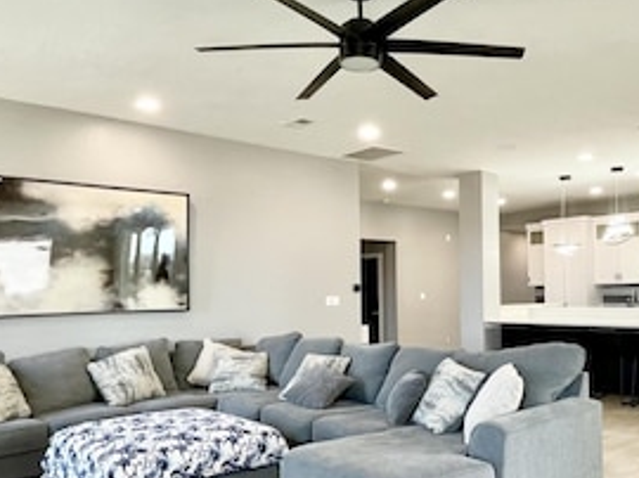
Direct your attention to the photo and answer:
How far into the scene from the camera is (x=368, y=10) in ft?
12.3

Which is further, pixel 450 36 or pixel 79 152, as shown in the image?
pixel 79 152

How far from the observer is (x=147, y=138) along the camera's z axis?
21.2 ft

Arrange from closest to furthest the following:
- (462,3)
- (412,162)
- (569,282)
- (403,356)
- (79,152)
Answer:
(462,3), (403,356), (79,152), (412,162), (569,282)

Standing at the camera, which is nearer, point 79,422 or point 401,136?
point 79,422

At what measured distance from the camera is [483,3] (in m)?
3.60

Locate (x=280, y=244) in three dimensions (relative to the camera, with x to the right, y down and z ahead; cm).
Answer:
(-37, 10, 726)

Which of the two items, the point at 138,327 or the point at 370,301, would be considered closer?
the point at 138,327

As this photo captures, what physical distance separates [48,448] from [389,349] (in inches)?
96.7

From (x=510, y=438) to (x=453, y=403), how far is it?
639mm

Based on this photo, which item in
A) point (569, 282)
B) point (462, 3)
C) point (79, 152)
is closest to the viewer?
point (462, 3)

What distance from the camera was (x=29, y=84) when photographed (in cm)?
530

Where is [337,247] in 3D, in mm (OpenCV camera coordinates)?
(267, 132, 7744)

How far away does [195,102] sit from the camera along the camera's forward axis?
567 centimetres

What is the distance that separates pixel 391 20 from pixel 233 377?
11.9 ft

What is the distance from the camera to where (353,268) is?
7.89 metres

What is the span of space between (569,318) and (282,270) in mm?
3457

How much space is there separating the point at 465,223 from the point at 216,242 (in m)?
3.52

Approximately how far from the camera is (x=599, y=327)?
6.95 metres

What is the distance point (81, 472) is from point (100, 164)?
3186 millimetres

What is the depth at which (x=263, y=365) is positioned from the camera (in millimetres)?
5813

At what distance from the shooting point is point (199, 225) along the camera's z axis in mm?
6707

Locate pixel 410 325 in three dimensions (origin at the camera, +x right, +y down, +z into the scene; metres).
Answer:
(1.74, 1.63, 11.68)
